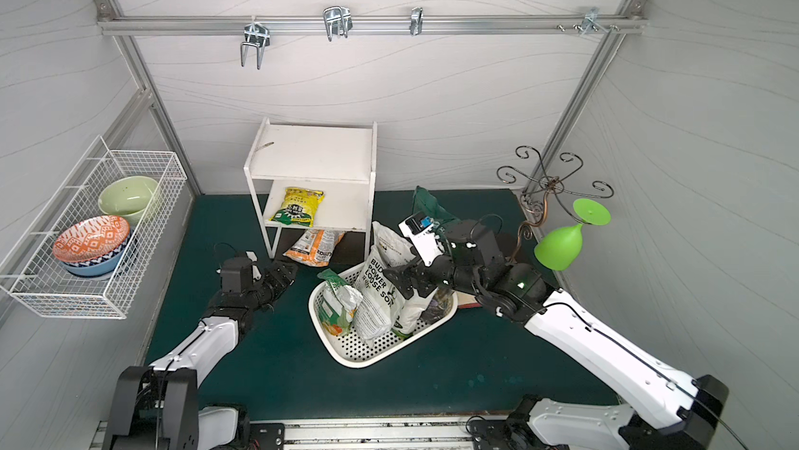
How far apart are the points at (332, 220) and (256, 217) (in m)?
0.196
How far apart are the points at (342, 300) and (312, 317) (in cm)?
10.1
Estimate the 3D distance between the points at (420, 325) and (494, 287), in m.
0.437
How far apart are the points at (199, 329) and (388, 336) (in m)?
0.488
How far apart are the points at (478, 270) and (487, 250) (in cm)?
3.3
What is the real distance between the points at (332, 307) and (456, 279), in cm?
35.9
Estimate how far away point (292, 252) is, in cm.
98.5
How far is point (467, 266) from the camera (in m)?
0.543
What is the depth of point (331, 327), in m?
0.867
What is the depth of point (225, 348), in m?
0.593
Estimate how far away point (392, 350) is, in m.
0.794
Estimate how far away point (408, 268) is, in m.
0.628
